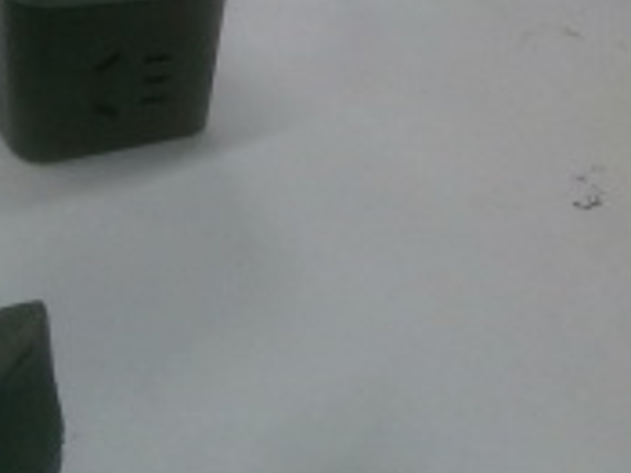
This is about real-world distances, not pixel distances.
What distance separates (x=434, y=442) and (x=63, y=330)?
8.6 centimetres

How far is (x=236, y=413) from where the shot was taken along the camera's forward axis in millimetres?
166

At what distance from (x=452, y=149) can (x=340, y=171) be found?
0.045 m

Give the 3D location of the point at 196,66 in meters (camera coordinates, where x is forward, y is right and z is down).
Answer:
(0.219, -0.033, -0.046)

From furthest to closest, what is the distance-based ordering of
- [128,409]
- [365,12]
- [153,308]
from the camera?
[365,12] → [153,308] → [128,409]

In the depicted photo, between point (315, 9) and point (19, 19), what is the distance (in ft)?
0.507

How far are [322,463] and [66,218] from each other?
0.091 metres

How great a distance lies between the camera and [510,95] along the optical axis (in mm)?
301

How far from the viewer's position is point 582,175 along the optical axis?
270 millimetres

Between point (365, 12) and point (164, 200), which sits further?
point (365, 12)

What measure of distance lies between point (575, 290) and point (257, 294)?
0.093 metres

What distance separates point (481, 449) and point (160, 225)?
97mm

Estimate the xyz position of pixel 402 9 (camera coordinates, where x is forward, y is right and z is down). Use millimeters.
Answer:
(335, 36, -94)

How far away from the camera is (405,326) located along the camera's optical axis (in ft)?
0.648

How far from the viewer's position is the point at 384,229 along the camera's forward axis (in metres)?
0.224

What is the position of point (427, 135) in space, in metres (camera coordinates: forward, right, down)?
(0.267, 0.037, -0.033)

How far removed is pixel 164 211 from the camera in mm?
209

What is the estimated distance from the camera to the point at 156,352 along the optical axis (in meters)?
0.173

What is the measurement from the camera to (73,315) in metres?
0.176

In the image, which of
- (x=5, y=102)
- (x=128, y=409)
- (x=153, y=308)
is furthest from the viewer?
(x=5, y=102)

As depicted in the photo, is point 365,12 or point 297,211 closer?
point 297,211

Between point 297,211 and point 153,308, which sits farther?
point 297,211

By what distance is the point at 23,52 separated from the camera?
190 millimetres
